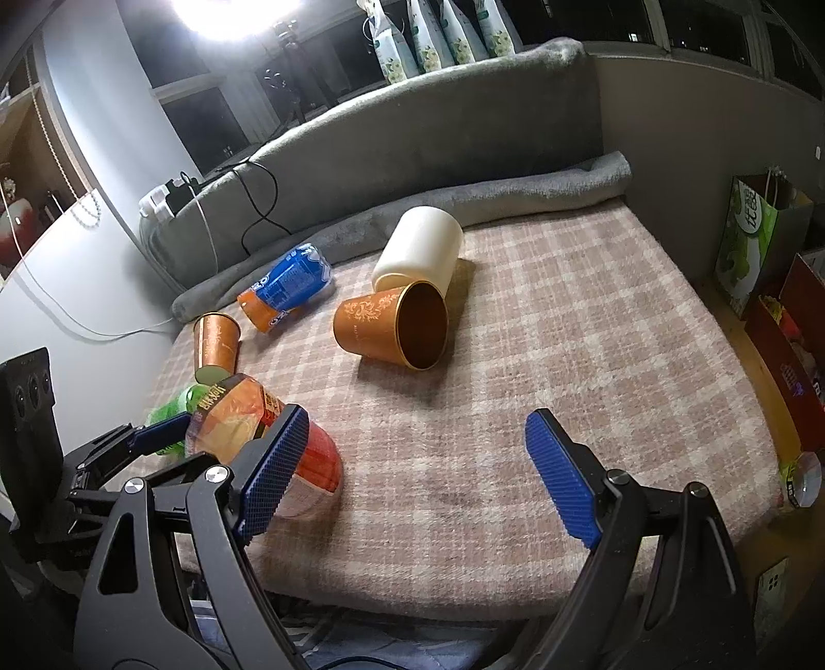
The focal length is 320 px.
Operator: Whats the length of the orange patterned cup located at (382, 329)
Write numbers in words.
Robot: ten centimetres
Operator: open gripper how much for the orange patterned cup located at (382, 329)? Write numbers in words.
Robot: six centimetres
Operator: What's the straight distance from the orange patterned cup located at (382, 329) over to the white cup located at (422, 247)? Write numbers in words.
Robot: nine centimetres
